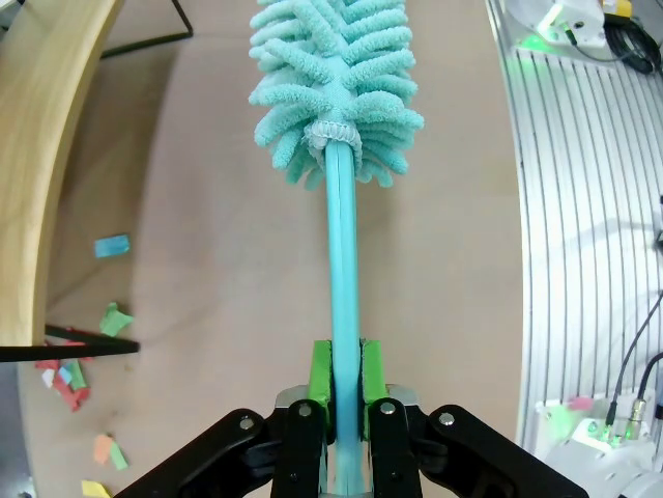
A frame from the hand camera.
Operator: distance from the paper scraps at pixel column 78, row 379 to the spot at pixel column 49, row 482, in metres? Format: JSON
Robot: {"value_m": 0.190}
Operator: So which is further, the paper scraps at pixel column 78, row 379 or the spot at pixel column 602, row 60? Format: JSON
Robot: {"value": "spot at pixel column 602, row 60"}
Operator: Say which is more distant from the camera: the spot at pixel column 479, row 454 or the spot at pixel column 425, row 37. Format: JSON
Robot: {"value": "spot at pixel column 425, row 37"}
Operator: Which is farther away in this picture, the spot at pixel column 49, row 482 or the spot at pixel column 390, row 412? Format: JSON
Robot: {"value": "spot at pixel column 49, row 482"}
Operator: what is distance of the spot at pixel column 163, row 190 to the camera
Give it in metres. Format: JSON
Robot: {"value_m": 0.384}
